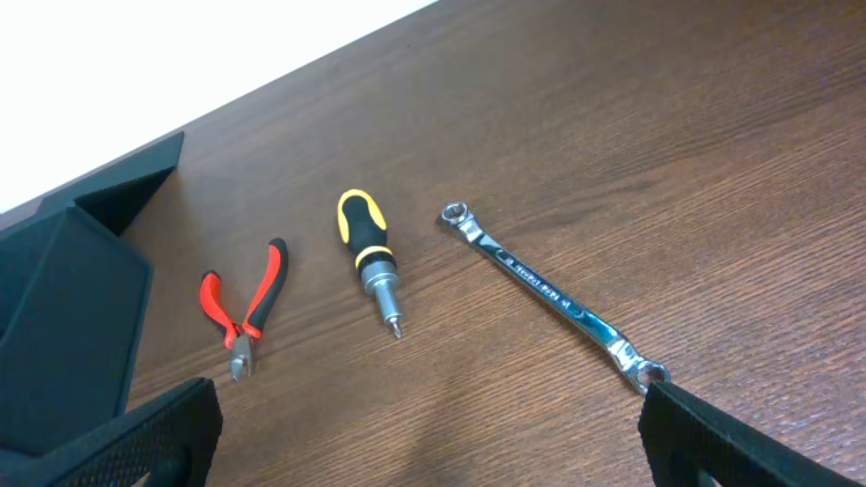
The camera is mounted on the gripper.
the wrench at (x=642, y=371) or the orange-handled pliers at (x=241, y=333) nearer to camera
It looks like the wrench is nearer.
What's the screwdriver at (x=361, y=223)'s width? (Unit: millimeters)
23 mm, roughly.
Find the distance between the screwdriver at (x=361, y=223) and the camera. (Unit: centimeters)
29.0 cm from the camera.
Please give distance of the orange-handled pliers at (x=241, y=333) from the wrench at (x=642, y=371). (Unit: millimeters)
approx 240 mm
